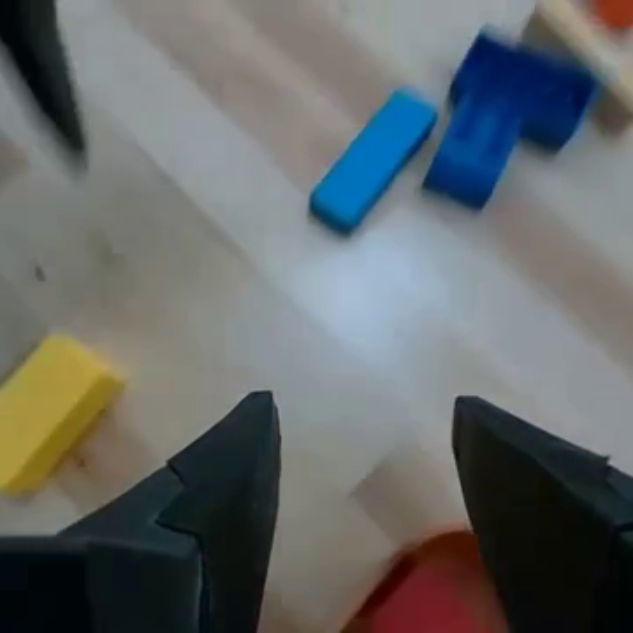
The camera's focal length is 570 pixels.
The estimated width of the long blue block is 2.7 centimeters.
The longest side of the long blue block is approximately 7.8 centimeters.
